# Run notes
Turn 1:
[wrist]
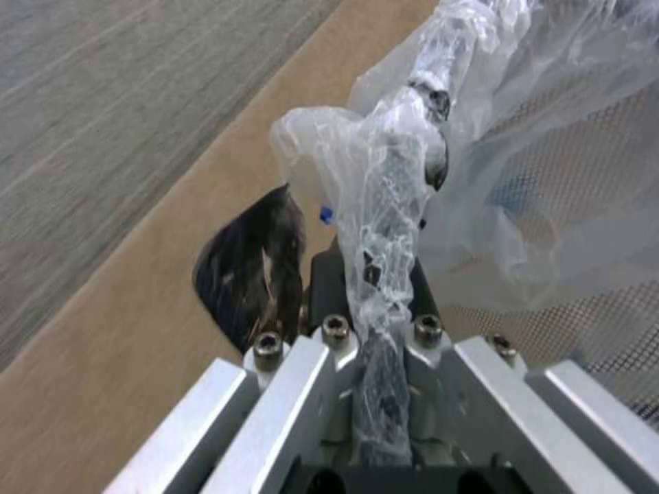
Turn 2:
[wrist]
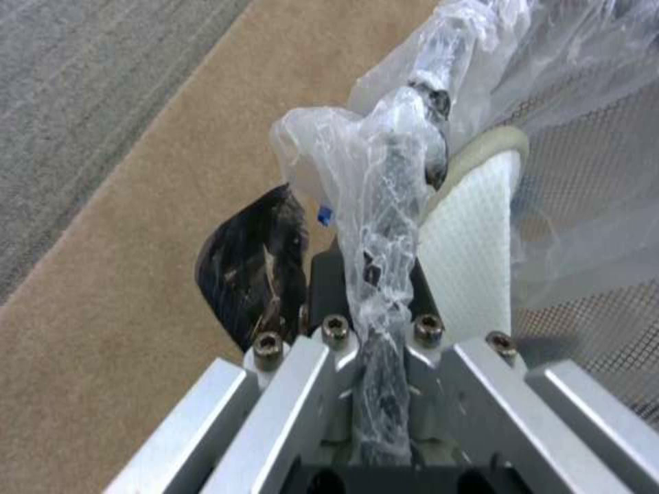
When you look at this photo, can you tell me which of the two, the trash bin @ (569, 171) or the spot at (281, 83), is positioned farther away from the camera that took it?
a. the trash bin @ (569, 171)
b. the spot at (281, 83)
b
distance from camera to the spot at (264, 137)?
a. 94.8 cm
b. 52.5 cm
b
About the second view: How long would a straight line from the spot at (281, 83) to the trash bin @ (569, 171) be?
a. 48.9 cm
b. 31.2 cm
a
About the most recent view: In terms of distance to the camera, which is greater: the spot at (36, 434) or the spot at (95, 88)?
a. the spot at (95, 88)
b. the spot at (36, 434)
a
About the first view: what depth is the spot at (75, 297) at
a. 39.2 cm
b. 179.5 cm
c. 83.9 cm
a
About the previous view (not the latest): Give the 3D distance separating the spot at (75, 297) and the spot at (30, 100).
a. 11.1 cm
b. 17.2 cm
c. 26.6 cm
c
